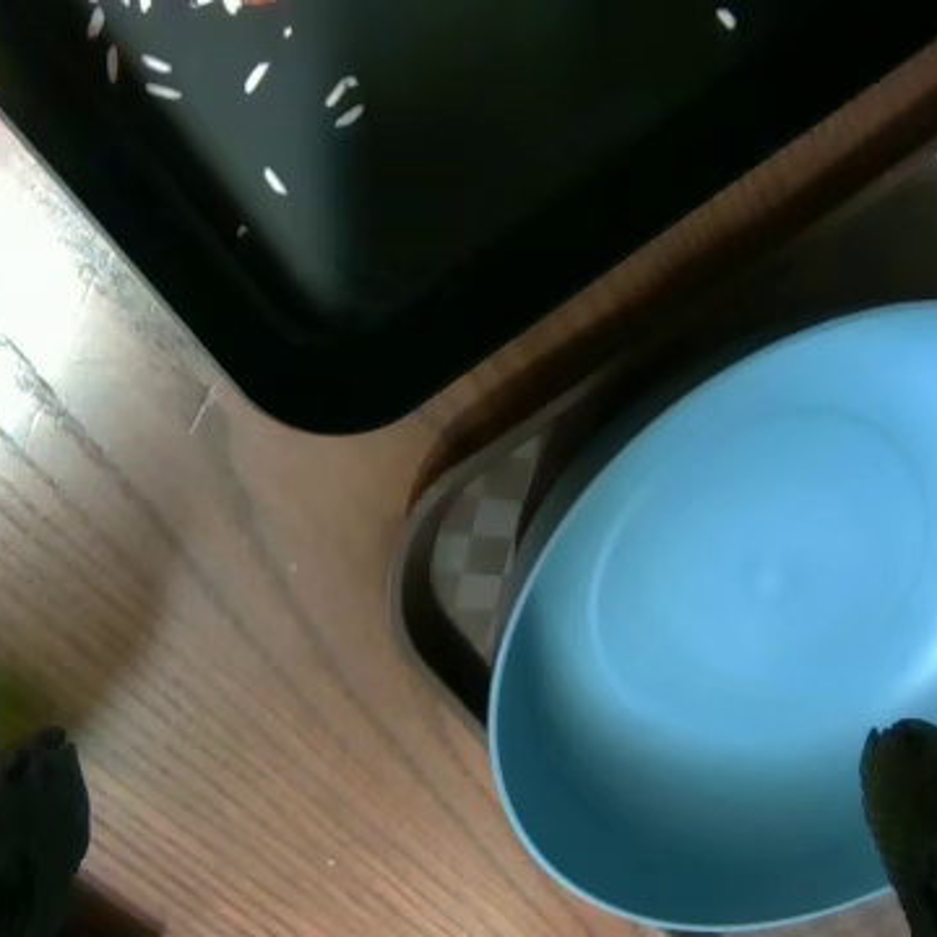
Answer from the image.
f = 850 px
Are the jaws nearer the black tray at (563, 118) or the light-blue bowl at (860, 550)?
A) the black tray
B) the light-blue bowl
A)
